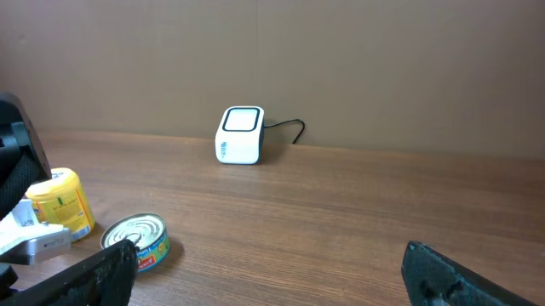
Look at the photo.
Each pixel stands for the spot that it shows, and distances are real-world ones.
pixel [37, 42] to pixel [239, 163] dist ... 65.6 cm
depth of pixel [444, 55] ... 50.9 cm
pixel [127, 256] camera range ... 8.9 cm
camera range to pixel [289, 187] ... 47.9 cm
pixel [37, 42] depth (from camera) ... 72.2 cm
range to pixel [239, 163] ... 56.3 cm
